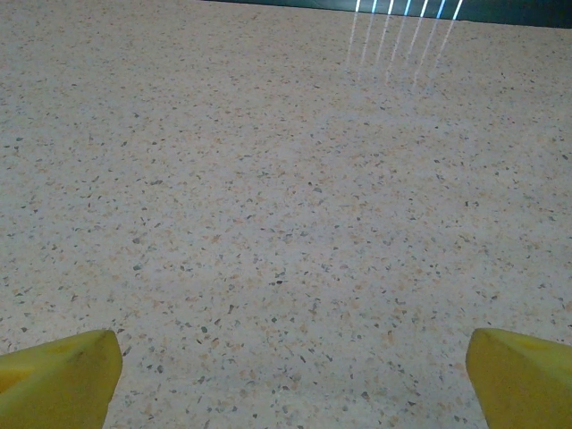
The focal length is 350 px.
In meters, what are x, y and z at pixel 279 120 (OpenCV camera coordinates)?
(-0.006, -0.074, 0.264)

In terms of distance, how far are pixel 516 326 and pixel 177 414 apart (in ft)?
0.538

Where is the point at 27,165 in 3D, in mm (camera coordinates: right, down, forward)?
(-168, -34, 224)

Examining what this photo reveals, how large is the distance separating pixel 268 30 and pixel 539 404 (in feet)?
1.214

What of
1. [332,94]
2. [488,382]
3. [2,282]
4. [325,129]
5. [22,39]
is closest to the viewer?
[488,382]

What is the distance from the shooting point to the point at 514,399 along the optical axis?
0.249ft

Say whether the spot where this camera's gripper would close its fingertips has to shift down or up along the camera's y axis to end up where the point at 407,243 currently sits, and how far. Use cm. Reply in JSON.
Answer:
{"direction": "up", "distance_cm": 2.0}

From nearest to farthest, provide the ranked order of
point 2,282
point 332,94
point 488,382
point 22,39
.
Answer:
1. point 488,382
2. point 2,282
3. point 332,94
4. point 22,39

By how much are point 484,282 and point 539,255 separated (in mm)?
43

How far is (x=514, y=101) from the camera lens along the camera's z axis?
0.968 feet

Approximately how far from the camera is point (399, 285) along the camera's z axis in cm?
18.3

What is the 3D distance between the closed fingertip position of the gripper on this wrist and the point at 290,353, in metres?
0.072

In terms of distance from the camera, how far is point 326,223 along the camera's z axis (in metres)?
0.206

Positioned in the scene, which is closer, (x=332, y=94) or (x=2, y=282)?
(x=2, y=282)

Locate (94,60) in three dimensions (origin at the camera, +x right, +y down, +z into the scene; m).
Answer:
(-0.170, -0.139, 0.304)

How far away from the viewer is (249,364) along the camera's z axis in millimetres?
156

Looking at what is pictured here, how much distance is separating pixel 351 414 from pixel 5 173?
24.4cm

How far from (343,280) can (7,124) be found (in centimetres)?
25.8

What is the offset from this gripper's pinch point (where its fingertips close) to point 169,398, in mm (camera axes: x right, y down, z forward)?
(-51, 41, 53)

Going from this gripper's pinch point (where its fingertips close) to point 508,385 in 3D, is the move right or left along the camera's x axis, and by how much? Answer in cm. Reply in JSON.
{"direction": "right", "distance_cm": 4.8}

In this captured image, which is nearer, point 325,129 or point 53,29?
point 325,129

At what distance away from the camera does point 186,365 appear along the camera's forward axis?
154 mm

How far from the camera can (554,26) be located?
38.9cm

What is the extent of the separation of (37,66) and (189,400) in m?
0.306

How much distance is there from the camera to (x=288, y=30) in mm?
354

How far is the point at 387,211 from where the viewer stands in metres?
0.214
